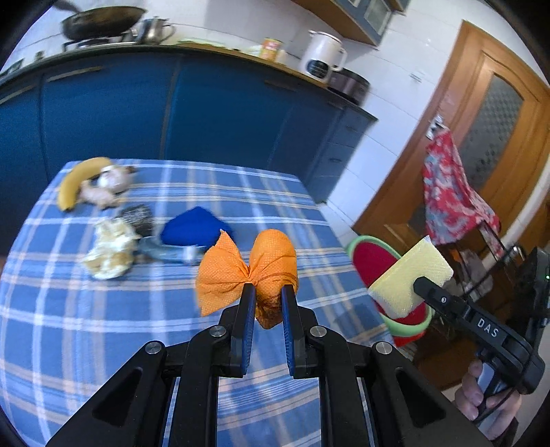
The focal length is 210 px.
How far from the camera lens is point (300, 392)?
6.65 inches

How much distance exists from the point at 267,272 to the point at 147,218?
0.178m

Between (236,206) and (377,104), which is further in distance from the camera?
(377,104)

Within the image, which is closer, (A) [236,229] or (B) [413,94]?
(A) [236,229]

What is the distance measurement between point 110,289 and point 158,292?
2.26 inches

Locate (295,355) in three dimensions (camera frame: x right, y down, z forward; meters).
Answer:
(0.009, 0.044, 0.069)

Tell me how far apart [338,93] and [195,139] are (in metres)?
0.994

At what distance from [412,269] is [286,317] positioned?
159 millimetres

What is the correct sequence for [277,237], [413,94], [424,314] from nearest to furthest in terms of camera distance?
[277,237]
[424,314]
[413,94]

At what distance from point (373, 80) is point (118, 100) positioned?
146.7 cm

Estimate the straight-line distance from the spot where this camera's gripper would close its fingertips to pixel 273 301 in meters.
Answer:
0.010

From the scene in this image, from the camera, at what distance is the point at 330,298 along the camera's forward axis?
271 millimetres

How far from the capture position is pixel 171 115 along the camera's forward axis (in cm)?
48.4

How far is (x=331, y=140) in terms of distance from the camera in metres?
1.063

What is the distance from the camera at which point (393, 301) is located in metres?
0.177

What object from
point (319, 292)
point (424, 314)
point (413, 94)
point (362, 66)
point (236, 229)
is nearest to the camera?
point (319, 292)

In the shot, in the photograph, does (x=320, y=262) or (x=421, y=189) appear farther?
(x=421, y=189)

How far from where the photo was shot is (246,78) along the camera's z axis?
20.78 inches

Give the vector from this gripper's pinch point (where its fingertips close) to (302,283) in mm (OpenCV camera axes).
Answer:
(43, 30, 145)

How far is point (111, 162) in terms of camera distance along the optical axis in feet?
0.935

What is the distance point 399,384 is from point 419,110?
57.79 inches

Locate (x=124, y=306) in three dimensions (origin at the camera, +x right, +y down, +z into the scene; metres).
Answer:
(-0.148, 0.073, 0.170)

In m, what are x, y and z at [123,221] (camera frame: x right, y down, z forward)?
(-0.159, -0.015, 0.191)

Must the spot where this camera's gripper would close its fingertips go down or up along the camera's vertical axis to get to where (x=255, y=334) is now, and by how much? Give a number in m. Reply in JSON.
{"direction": "down", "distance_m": 0.069}

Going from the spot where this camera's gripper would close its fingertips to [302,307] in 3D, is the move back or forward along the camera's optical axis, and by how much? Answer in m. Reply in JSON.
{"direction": "back", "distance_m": 0.031}

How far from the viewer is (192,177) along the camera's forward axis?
358mm

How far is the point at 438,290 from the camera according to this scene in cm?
14.2
